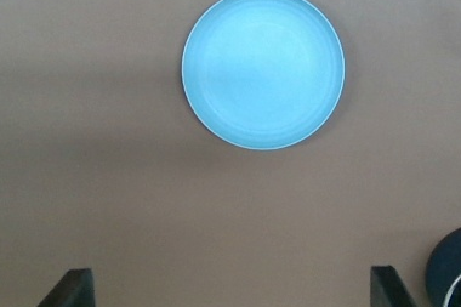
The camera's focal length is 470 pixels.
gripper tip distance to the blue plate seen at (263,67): 44.3 centimeters
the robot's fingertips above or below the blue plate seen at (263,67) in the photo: below
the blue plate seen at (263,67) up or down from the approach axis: up
